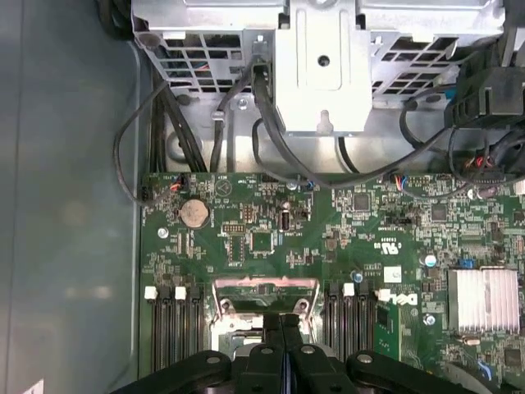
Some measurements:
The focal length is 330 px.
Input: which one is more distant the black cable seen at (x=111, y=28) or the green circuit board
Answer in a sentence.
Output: The green circuit board is deeper.
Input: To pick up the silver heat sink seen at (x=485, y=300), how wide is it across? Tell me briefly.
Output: Somewhere near 48 millimeters.
